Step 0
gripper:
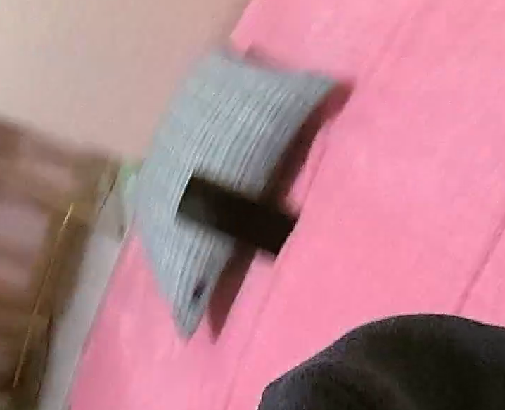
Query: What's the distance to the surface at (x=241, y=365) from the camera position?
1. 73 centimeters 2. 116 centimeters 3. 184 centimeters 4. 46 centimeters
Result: 1.
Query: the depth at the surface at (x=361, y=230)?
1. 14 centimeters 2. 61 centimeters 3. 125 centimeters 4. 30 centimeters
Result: 2.
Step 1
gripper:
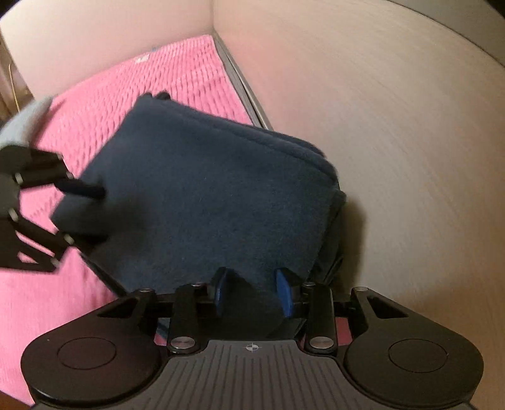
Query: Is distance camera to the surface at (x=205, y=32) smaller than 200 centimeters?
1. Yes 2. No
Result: 1.
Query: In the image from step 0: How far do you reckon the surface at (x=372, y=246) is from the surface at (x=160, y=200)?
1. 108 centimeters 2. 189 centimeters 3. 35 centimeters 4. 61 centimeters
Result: 3.
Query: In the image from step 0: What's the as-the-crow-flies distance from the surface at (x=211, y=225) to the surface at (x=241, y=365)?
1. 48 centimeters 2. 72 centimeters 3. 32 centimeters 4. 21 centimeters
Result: 4.
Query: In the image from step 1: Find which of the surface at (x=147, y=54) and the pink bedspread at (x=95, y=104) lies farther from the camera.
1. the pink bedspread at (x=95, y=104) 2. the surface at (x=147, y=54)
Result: 2.
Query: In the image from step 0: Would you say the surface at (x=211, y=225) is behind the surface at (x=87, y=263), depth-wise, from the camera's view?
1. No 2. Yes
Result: 1.
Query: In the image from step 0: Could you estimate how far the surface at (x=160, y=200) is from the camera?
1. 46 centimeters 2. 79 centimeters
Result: 2.
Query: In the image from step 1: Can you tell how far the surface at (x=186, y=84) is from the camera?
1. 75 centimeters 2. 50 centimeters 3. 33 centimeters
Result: 1.
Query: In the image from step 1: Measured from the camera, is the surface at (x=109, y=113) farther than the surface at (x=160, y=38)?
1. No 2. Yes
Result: 1.
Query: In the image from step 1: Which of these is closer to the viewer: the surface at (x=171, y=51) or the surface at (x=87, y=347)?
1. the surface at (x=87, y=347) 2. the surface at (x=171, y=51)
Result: 1.
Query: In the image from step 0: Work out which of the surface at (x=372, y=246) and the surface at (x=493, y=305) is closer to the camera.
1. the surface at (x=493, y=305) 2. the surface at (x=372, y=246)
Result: 1.
